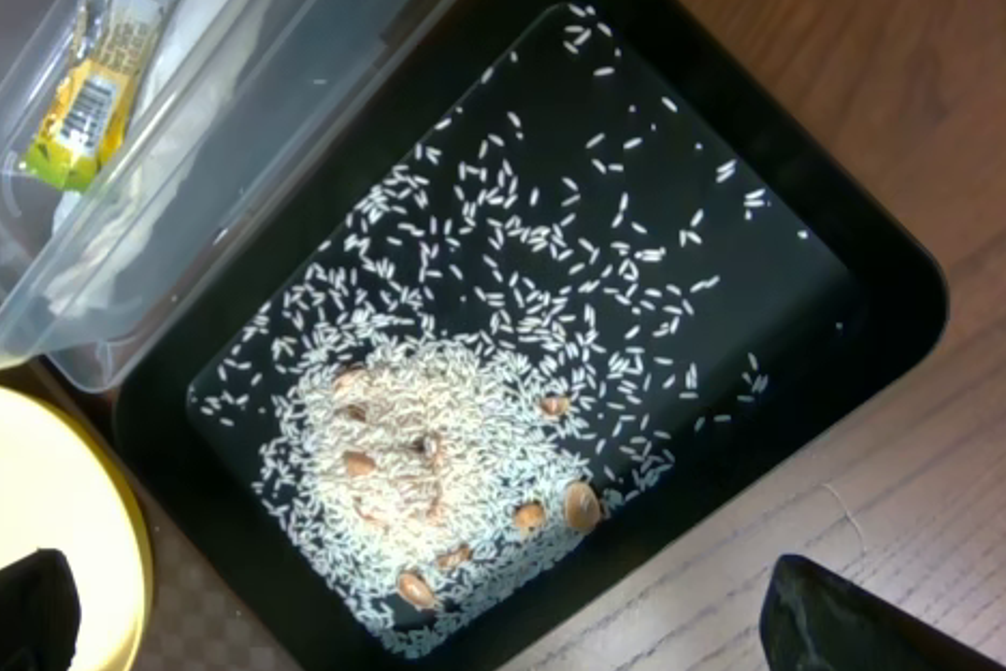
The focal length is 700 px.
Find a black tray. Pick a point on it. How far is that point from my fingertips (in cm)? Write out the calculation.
Where the fingertips would meet: pixel (409, 616), depth ~ 9.5 cm
Black tray: pixel (858, 334), depth ~ 24.9 cm
Forward = object depth - fingertip depth = 24.9 - 9.5 = 15.4 cm
Right of the fingertips ~ 16.1 cm
Down from the fingertips ~ -4.4 cm
Total distance = sqrt(forward**2 + right**2 + down**2) = sqrt(15.4**2 + 16.1**2 + (-4.4)**2) = 22.7 cm
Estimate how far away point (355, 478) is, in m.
0.309
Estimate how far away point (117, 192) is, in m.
0.229
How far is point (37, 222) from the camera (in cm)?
31.6
